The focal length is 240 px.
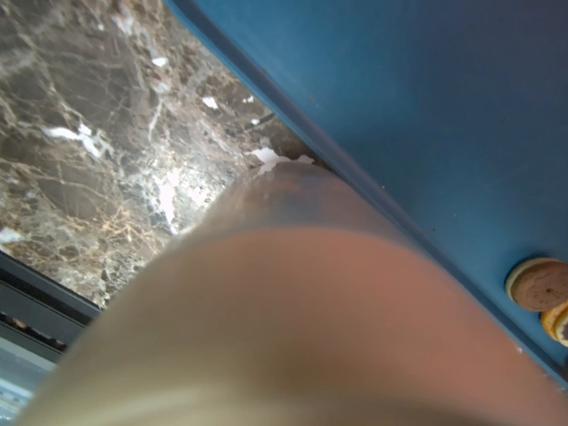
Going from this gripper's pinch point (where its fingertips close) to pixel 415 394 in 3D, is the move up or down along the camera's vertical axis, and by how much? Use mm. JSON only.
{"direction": "up", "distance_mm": 22}

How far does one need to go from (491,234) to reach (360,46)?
0.374 ft

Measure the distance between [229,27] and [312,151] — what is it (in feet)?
0.19

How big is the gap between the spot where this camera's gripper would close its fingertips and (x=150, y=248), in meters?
0.10

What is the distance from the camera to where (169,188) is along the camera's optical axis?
4.99 inches

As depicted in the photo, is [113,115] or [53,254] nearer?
[113,115]

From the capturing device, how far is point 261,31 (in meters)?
0.10

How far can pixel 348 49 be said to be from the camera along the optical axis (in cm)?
10.3

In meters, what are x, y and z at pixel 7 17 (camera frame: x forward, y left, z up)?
(0.106, 0.116, 0.077)

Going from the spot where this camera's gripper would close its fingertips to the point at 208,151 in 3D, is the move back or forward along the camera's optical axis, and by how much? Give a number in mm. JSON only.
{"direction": "forward", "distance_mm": 27}

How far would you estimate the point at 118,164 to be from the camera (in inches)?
4.87

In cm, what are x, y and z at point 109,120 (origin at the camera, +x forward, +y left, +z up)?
(11.8, 8.4, 4.1)

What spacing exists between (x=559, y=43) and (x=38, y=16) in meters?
0.22

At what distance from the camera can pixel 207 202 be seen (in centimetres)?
12.9

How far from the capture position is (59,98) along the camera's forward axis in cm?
11.5

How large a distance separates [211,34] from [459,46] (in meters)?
0.10

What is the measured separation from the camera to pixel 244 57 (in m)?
0.10

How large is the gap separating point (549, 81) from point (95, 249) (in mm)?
240

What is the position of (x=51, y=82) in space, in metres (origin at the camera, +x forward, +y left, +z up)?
(0.113, 0.106, 0.056)

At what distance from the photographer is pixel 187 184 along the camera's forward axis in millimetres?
126

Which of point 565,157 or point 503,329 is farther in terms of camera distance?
point 503,329

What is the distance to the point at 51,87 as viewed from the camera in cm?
11.4

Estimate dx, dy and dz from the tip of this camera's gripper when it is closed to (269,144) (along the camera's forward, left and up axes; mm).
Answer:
(26, 10, 84)

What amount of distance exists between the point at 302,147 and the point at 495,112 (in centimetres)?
9.0

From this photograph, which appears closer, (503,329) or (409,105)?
(409,105)
